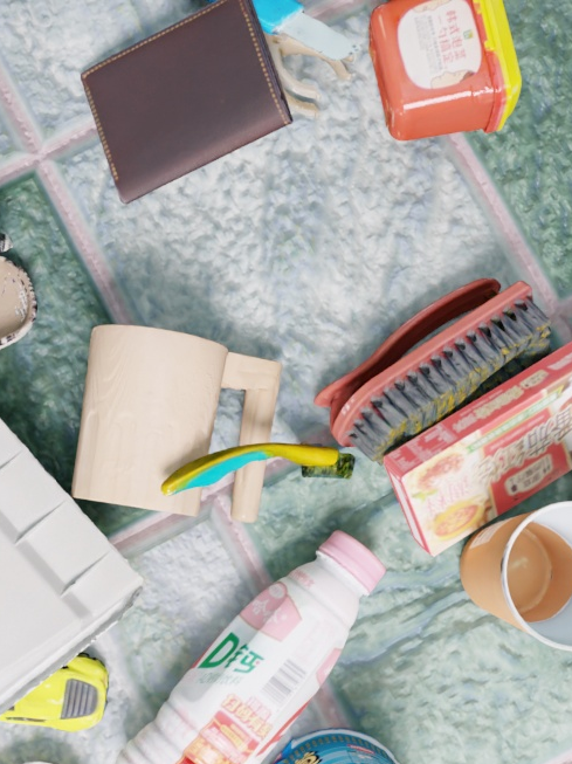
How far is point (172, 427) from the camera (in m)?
0.613
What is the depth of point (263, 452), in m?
0.617
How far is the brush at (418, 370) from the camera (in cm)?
66.7
